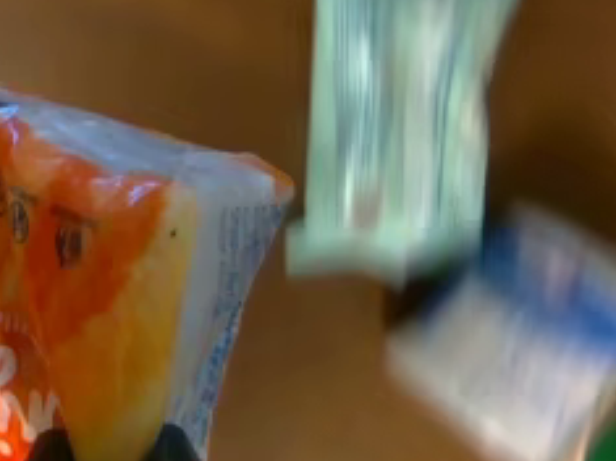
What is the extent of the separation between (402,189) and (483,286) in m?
0.052

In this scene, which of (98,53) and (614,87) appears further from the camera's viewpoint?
(614,87)

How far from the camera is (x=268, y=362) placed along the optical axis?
393 mm

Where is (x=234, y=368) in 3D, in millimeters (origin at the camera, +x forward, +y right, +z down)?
(387, -34, 62)

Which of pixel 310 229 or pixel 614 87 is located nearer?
pixel 310 229

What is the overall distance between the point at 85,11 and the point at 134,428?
0.254 metres

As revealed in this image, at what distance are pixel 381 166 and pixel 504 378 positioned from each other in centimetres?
9.5

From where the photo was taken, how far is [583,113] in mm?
412

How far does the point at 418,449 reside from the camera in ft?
1.459

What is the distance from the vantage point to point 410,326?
1.355ft

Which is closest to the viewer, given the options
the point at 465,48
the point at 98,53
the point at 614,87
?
the point at 98,53

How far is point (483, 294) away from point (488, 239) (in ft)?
0.097

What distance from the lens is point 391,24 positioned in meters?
0.333

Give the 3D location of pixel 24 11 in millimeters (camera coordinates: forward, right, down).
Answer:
(298, -103, -81)

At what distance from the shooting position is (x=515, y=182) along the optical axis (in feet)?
1.348

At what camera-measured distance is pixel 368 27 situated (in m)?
0.329

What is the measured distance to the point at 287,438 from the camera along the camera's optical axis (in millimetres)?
412

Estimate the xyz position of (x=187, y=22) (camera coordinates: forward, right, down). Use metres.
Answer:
(0.325, -0.046, -0.080)

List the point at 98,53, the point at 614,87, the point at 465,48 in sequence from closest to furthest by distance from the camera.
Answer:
the point at 98,53 → the point at 465,48 → the point at 614,87

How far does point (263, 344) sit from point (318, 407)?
0.046m

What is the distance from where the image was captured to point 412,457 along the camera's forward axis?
1.461ft

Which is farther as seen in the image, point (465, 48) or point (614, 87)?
point (614, 87)

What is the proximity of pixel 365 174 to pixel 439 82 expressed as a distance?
45 mm
